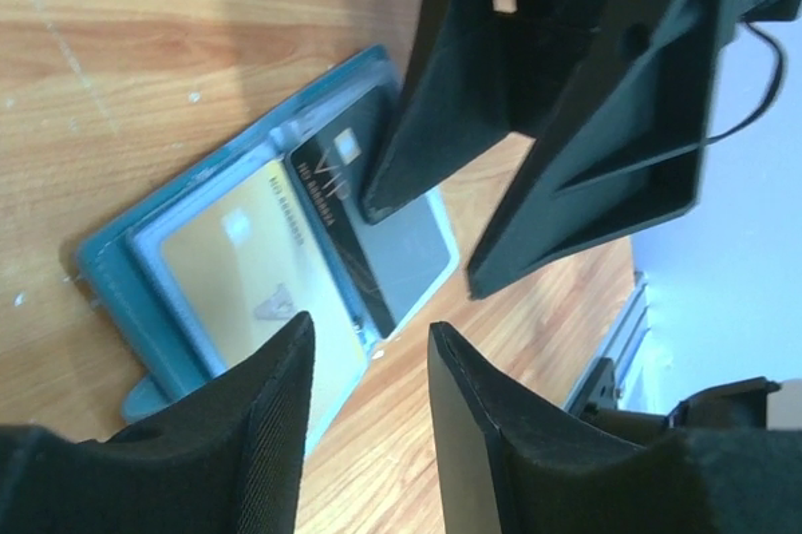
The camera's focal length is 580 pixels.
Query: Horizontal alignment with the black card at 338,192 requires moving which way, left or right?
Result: left
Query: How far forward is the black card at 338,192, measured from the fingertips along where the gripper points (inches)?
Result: 2.7 inches more.
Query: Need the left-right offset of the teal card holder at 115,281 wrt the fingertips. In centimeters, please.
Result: Estimate: 6.4 centimeters to the left.
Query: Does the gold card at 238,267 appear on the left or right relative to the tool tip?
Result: Going by the photo, left.
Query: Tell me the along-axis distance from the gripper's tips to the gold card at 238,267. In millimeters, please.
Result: That'd be 27 millimeters.
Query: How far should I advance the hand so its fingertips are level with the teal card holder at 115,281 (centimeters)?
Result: About 0.6 centimeters, forward only.
